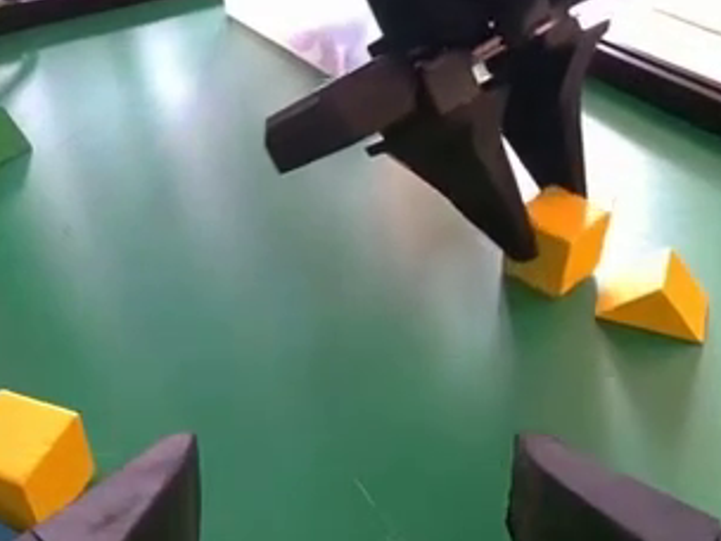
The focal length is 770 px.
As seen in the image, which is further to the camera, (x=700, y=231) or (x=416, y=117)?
(x=700, y=231)

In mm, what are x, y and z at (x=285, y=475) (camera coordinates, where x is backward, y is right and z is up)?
(-253, -25, -68)

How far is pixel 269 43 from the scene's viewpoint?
0.543 metres

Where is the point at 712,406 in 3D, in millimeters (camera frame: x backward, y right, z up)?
(-286, 126, -50)

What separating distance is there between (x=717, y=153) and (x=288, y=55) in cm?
26.9

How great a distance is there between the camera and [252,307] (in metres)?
0.320

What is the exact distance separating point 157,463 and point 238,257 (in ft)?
0.854

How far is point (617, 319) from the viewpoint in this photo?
0.315 meters

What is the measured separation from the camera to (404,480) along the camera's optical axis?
0.253m

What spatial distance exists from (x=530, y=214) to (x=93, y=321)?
184 millimetres

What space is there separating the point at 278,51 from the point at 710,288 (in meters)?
0.320

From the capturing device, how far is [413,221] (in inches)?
14.69

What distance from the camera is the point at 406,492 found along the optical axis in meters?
0.250

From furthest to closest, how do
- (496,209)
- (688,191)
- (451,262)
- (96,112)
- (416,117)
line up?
1. (96,112)
2. (688,191)
3. (451,262)
4. (496,209)
5. (416,117)

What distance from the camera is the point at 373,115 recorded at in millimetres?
263

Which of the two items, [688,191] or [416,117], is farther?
[688,191]

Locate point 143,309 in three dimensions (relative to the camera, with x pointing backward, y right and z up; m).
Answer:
(-0.316, -0.091, -0.016)

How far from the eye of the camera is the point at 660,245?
0.365m

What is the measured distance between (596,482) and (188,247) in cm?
28.7

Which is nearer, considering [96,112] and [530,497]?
[530,497]

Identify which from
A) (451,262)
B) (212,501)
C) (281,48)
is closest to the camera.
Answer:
(212,501)

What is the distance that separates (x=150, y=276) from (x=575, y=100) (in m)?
0.191

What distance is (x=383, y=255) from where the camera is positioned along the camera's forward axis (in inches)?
13.84
